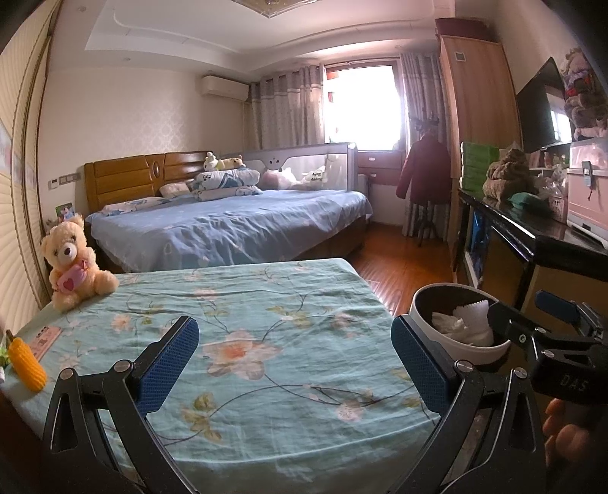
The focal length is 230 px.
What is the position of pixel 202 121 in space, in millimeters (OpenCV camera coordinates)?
(-1243, -1767, 2705)

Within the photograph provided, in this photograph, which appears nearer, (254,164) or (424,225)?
(424,225)

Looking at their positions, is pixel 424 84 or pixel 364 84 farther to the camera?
pixel 364 84

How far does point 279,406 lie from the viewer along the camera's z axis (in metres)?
0.21

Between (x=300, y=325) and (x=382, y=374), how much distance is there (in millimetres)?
152

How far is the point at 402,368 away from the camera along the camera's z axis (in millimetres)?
247

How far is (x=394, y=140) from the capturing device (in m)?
2.38

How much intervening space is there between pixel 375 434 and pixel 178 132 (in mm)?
3216

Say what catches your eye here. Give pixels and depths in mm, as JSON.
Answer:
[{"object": "flowered table", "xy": [265, 304], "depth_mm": 418}]

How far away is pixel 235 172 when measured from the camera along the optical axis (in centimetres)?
195.5

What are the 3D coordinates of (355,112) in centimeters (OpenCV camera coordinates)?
(78.5, -173.4, 253.5)

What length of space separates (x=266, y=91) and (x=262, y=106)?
0.27m

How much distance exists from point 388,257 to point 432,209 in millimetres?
894

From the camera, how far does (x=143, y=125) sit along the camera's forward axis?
2.02 meters

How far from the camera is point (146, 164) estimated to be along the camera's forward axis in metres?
2.12

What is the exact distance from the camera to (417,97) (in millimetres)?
1898

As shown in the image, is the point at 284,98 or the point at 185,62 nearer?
the point at 185,62

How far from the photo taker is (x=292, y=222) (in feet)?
3.41
